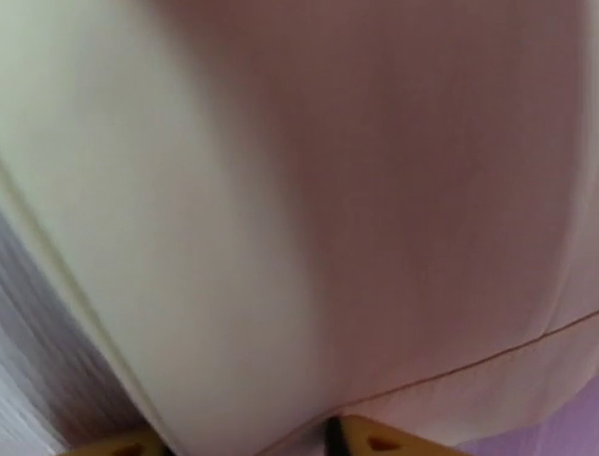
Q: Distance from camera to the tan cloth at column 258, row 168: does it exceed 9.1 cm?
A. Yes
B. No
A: B
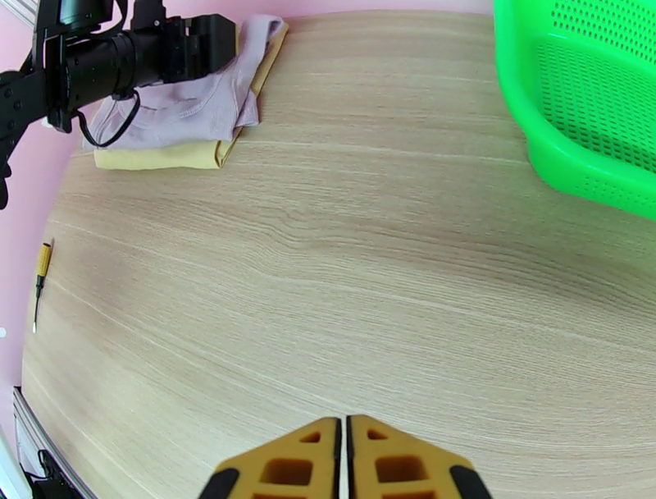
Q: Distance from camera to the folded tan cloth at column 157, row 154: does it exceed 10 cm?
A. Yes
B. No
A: A
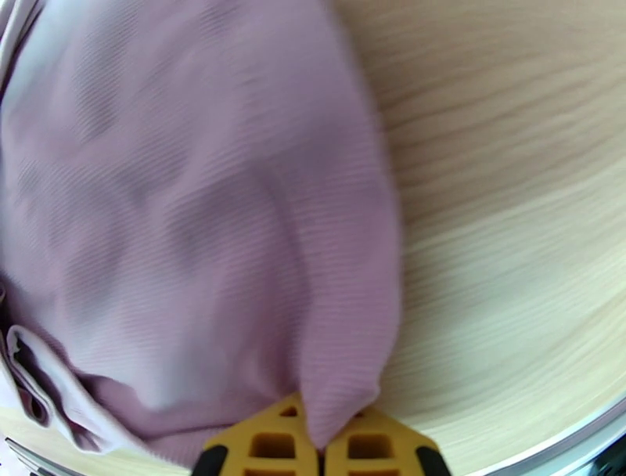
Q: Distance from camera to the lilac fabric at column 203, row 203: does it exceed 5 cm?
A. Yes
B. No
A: A
